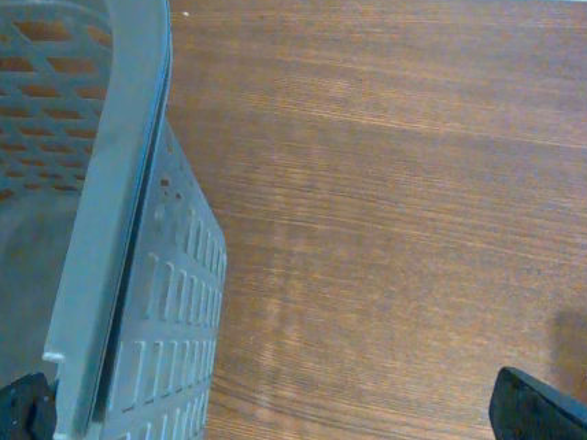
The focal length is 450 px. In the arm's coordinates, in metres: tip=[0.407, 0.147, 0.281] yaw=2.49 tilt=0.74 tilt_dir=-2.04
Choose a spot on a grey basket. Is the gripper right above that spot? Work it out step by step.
Grey basket: at (122, 196)
Where the gripper would land: (331, 370)
Offset right in the image ≈ -0.043 m
Offset up in the image ≈ 0.049 m
Image right, in the arm's axes = (cos(yaw), sin(yaw)) = (cos(2.49), sin(2.49)) = (-0.795, 0.606)
Image up, in the arm's axes = (-sin(yaw), cos(yaw)) = (-0.606, -0.795)
Move = offset right × image right + offset up × image up = -0.043 × (-0.795, 0.606) + 0.049 × (-0.606, -0.795) = (0.004, -0.065) m
Target = tip + move = (0.407, 0.147) + (0.004, -0.065) = (0.411, 0.082) m
Distance to move = √(0.004² + (-0.065)²) = 0.065 m
Lined up (within 0.02 m)? 0.065 ≥ 0.02, so no
